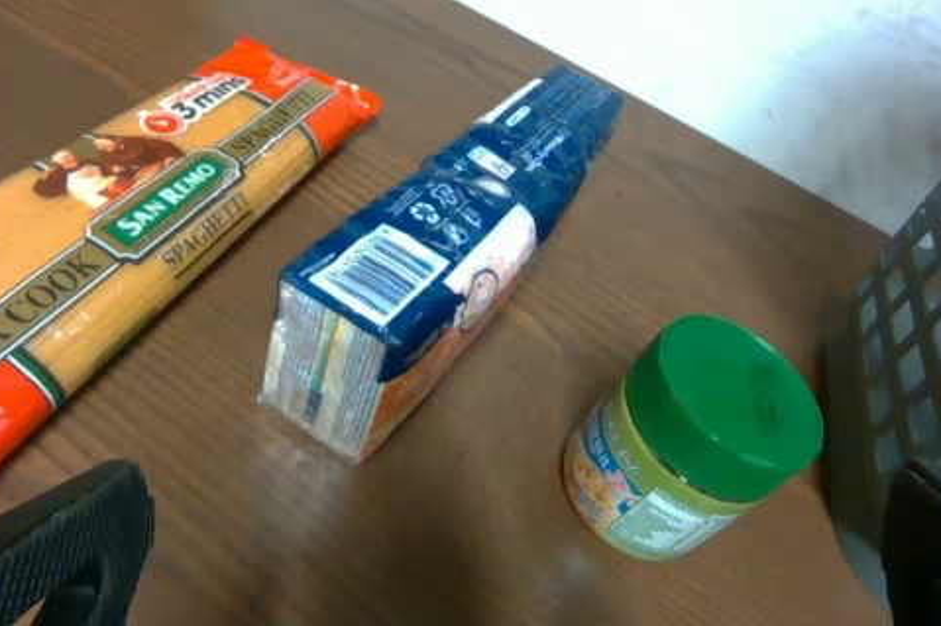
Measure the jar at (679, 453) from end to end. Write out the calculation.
Real size ≈ 10.0 cm
Edge pixels: (599, 534), (779, 354)
Apparent size = √((779 - 599)² + (534 - 354)²) = 255 px
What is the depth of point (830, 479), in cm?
32.8
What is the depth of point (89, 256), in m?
0.240
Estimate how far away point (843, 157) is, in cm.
54.1
